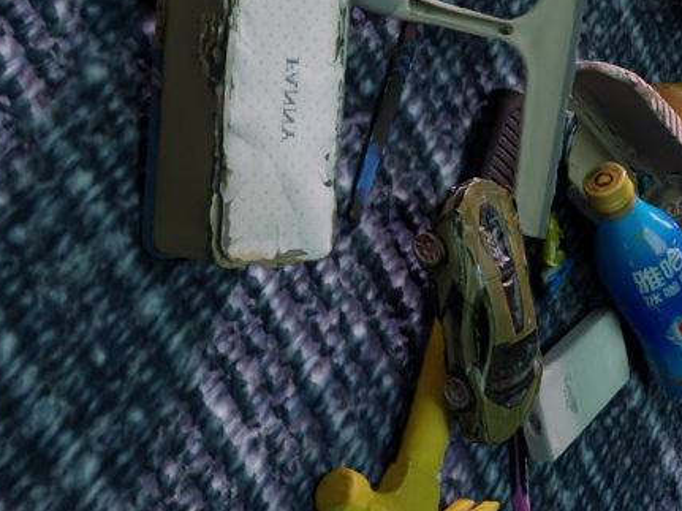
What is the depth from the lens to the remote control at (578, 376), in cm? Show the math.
Edge pixels: (622, 333), (525, 438)
Physical span parallel to the image plane: about 9.6 cm
Apparent span = sqrt((622 - 525)^2 + (438 - 333)^2) = 143 px
Focal length: about 1450 px
Depth = focal length * physical span / apparent span = 1450 * 9.6 / 143 = 97.3 cm
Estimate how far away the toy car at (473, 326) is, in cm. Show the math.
Edge pixels: (458, 185), (507, 440)
Physical span parallel to the image plane: about 15.2 cm
Apparent span = sqrt((507 - 458)^2 + (440 - 185)^2) = 260 px
Depth = focal length * physical span / apparent span = 1450 * 15.2 / 260 = 84.8 cm
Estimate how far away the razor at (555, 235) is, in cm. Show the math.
Edge pixels: (567, 112), (562, 283)
Physical span parallel to the image plane: about 11.2 cm
Apparent span = sqrt((567 - 562)^2 + (283 - 112)^2) = 171 px
Depth = focal length * physical span / apparent span = 1450 * 11.2 / 171 = 95.0 cm
